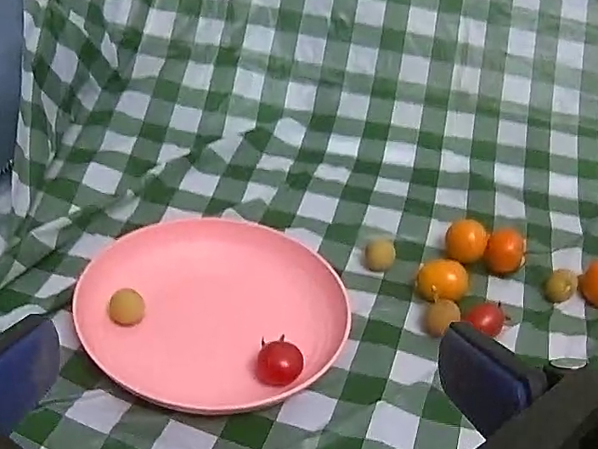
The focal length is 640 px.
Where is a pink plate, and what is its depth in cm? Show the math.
Position in the image: (210, 287)
Opposite edges: (71, 316), (352, 316)
Size in the image = 352 − 71 = 281 px
Physical size ≈ 19.6 cm
Distance = focal length × physical size / size in the image = 640 × 19.6 / 281 = 44.6 cm
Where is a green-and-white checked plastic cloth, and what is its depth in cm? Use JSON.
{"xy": [470, 14], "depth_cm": 69.3}
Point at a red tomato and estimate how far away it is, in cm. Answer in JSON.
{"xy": [279, 362], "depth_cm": 39.8}
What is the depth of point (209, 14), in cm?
72.6
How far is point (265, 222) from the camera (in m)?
0.57
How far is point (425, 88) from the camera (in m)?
0.70
